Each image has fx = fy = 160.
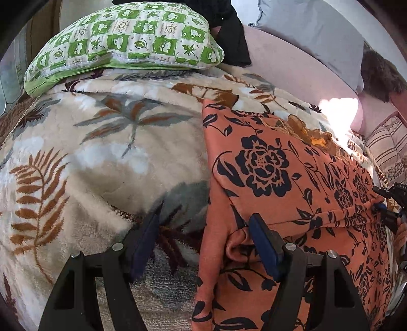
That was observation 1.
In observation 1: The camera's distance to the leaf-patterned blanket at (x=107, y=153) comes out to 5.8 inches.
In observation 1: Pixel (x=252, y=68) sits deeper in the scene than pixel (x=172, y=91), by 5.3 inches.
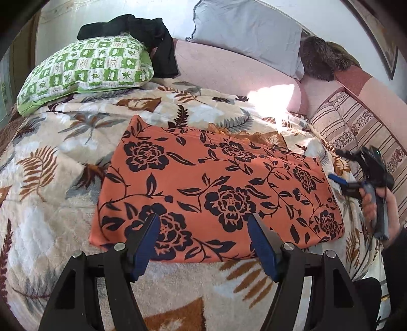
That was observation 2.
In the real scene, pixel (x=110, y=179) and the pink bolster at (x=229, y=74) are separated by 22.1 inches, point to point.
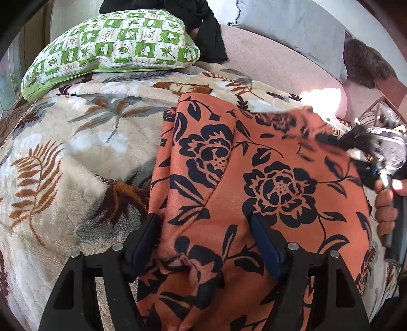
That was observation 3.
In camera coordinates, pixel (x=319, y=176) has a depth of 5.2 inches.
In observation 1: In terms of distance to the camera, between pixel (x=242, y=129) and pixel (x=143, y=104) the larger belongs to pixel (x=143, y=104).
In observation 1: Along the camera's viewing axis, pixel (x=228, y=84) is 12.6 inches out.
